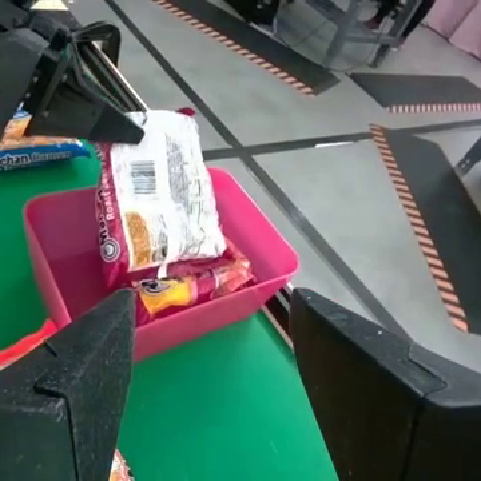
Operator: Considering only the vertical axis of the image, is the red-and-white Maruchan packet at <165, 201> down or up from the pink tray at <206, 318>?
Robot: Up.
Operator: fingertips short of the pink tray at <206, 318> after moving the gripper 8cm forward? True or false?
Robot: True.
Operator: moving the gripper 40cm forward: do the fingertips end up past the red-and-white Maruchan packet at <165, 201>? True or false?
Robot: True.
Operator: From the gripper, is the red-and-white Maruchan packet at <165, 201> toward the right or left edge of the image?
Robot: Left.
